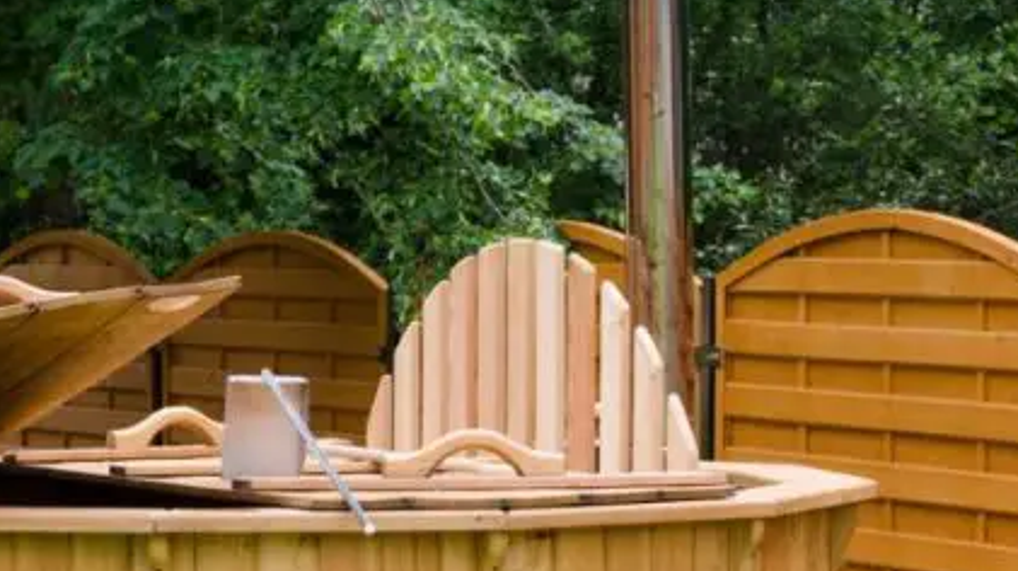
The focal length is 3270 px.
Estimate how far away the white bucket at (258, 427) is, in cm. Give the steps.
Edges: (264, 372), (264, 480)
True span ≈ 21.3 cm
Apparent span = 480 - 372 = 108 px
Depth = focal length · true span / apparent span = 3270 · 21.3 / 108 = 644.9 cm
